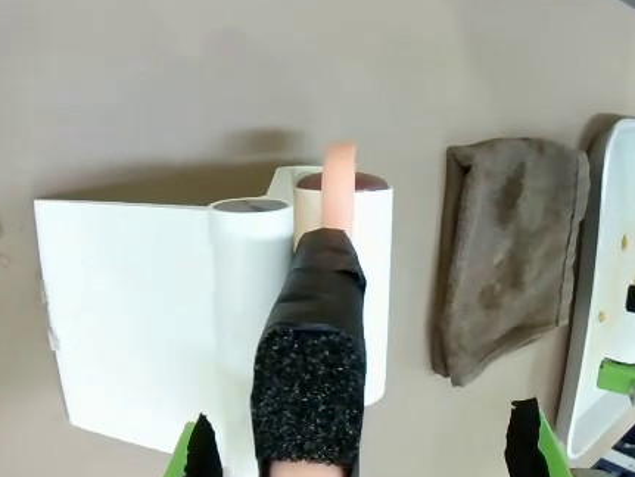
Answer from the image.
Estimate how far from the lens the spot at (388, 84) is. approximately 0.290 m
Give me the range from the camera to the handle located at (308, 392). approximately 0.095 m
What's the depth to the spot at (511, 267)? approximately 0.379 m
